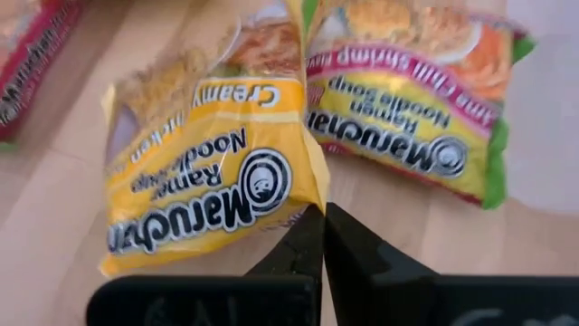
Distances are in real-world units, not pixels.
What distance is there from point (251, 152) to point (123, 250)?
68mm

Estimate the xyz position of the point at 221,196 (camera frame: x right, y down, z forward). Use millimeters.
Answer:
(-26, 11, 110)

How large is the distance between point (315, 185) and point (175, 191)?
0.06 m

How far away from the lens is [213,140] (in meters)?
0.12

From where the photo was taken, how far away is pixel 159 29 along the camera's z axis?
7.94 inches

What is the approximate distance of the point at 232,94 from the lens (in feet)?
0.39

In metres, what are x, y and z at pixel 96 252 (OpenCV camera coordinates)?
(-0.106, 0.047, 0.160)

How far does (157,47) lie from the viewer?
198 millimetres

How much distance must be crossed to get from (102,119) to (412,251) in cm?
20.3

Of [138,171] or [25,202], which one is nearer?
[138,171]

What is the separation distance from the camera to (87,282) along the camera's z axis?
6.12 inches

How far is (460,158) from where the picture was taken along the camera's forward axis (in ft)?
0.50

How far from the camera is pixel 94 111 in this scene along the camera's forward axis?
0.18 meters

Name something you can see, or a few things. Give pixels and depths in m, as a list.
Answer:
- green-edged packet (412, 100): 0.157 m
- pale wood table (397, 225): 0.170 m

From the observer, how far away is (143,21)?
0.20 m

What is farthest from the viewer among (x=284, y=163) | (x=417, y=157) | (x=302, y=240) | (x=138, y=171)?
(x=417, y=157)

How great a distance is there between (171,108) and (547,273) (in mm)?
221

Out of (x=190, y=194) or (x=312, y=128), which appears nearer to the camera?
(x=190, y=194)
